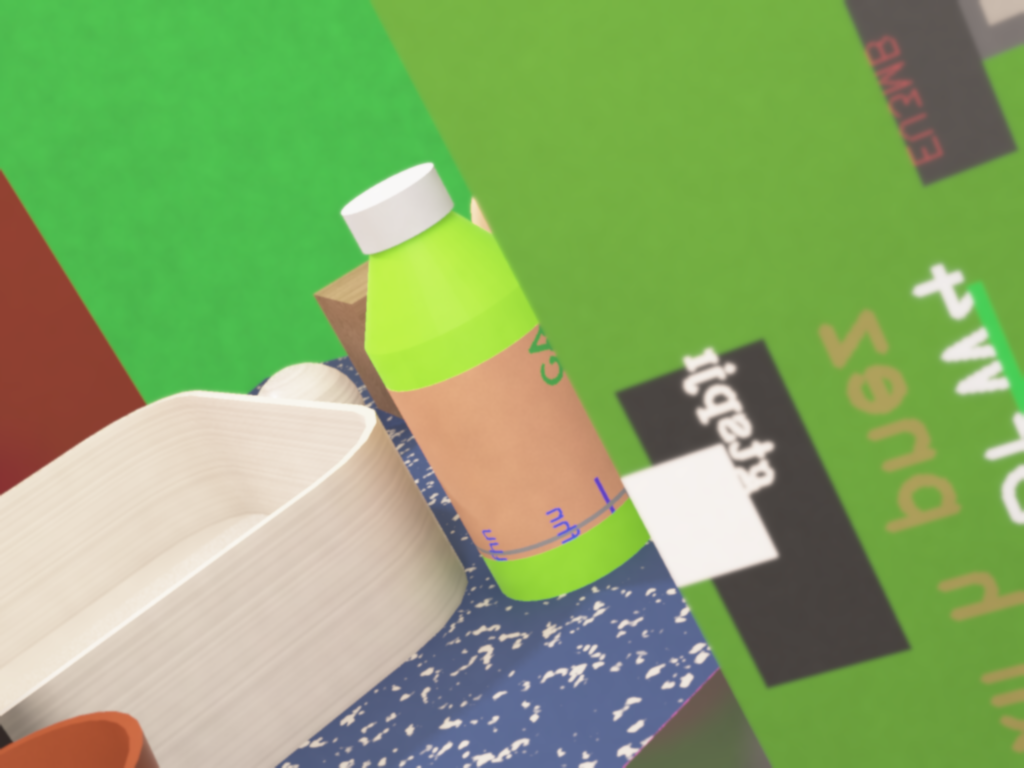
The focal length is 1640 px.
**Question:** Tell me the distance between point (138, 516) and the bottle located at (487, 394). Give it in inches. No need to be exact. Reply in plain English.
**Answer:** The real-world distance between point (138, 516) and the bottle located at (487, 394) is approximately 11 inches.

**Question:** Tell me the distance between point (72, 702) and point (419, 517). Give it in inches. No need to be exact. Reply in plain English.
**Answer:** The real-world distance between point (72, 702) and point (419, 517) is approximately 5 inches.

**Question:** Tell me the distance between point (439, 463) and point (822, 582). Give it in inches. No need to be exact. Reply in plain English.
**Answer:** The real-world distance between point (439, 463) and point (822, 582) is approximately 11 inches.

**Question:** Tell me the distance between point (440, 507) and point (768, 691). Give it in inches. No need to be exact. Reply in plain English.
**Answer:** The real-world distance between point (440, 507) and point (768, 691) is approximately 15 inches.

**Question:** depth from camera for point (439, 463)
Give it in inches. No need to be exact. Reply in plain English.
**Answer:** In this image, the depth of point (439, 463) is roughly 19 inches.

